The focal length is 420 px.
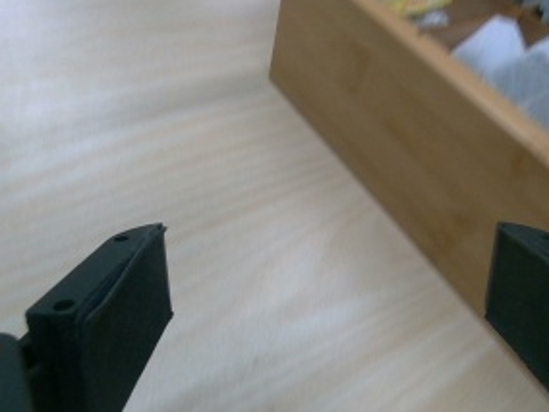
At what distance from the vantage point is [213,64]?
0.25m

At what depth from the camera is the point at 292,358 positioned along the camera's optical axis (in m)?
0.15

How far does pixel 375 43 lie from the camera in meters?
0.17

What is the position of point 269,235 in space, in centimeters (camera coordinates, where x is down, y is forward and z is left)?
(1.3, 18.4, 0.2)

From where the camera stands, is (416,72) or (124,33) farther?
(124,33)

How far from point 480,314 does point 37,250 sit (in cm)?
18.0

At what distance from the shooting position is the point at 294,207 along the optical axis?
195 millimetres

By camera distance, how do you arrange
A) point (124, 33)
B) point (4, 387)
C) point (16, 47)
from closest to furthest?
point (4, 387)
point (16, 47)
point (124, 33)

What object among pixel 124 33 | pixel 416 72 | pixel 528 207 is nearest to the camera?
pixel 528 207

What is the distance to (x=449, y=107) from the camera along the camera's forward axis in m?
0.15

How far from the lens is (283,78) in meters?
0.24

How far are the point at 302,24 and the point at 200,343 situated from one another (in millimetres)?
155

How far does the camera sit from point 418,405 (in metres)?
0.15

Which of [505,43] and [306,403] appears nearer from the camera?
[306,403]

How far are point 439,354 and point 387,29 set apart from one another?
13.0cm

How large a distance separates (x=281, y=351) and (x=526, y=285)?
0.333ft

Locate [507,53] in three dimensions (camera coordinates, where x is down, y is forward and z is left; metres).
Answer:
(-0.065, 0.175, -0.100)

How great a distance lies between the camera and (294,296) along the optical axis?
0.17 m

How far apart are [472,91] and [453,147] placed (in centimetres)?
2.2

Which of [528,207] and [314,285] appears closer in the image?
[528,207]

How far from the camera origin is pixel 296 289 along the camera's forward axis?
170mm

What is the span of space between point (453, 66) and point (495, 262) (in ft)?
0.31

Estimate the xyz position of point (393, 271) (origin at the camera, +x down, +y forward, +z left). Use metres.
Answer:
(0.029, 0.182, -0.053)
